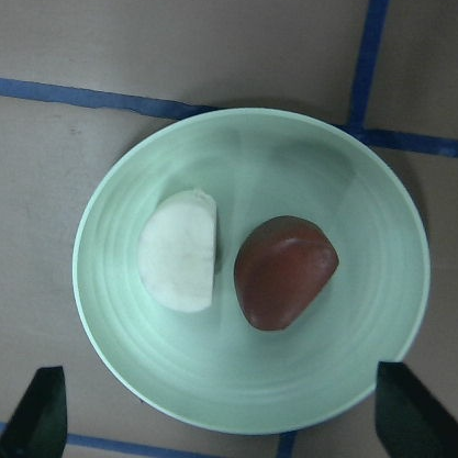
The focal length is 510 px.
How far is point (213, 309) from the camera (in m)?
0.285
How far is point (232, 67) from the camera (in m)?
0.239
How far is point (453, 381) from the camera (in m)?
0.292
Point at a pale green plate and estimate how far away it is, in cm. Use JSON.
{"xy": [220, 375], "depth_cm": 28.8}
